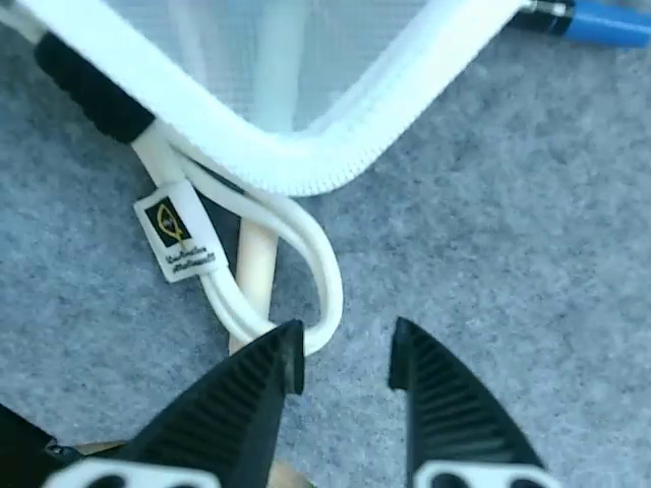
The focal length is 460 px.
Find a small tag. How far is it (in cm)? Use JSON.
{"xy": [175, 243], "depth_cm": 14.3}
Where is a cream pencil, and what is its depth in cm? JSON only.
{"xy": [255, 268], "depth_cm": 14.6}
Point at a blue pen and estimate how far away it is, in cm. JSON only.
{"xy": [600, 20], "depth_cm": 12.1}
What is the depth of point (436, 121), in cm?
13.9
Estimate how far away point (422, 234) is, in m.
0.151
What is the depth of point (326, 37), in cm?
13.1
